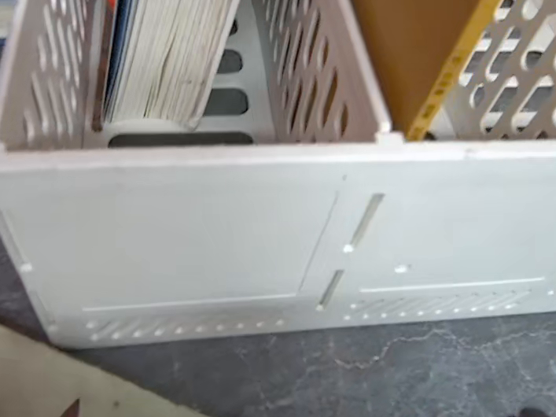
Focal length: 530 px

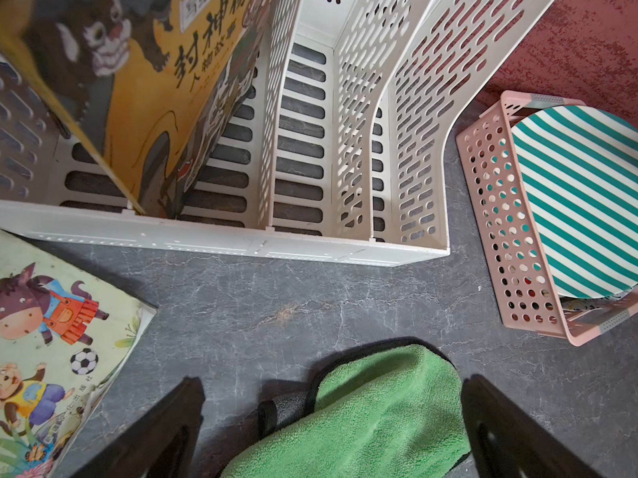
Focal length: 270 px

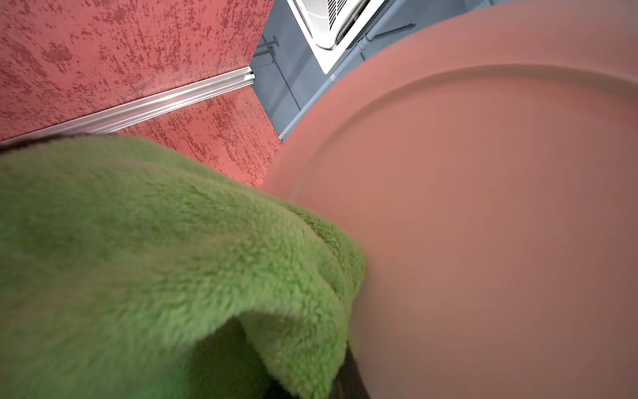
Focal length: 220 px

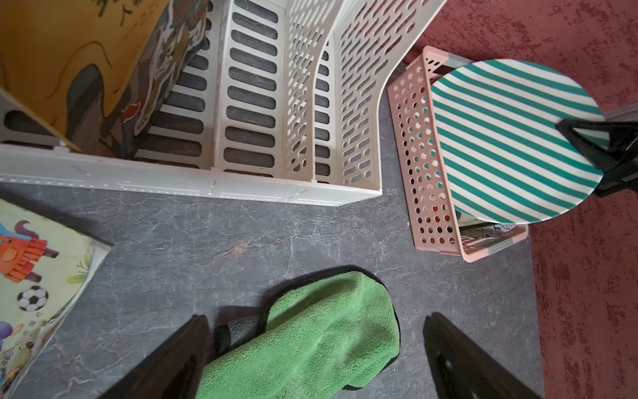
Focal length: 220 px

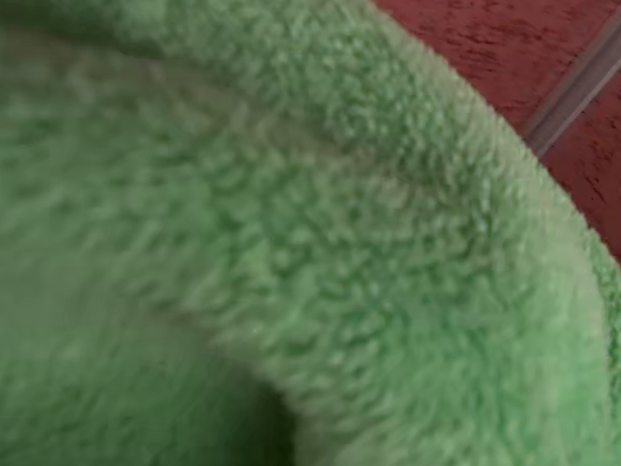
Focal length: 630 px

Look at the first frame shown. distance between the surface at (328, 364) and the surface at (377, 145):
91mm
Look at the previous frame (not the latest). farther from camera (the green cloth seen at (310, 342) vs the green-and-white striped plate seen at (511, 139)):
The green-and-white striped plate
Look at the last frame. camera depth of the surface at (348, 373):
58mm
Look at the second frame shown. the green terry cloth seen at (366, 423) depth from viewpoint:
249mm
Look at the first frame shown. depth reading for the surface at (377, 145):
112mm
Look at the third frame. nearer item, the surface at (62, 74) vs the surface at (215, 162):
The surface at (62, 74)
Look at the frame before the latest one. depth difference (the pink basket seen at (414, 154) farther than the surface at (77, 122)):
236mm
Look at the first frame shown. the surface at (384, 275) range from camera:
159mm
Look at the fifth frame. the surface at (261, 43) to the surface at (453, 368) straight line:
37mm
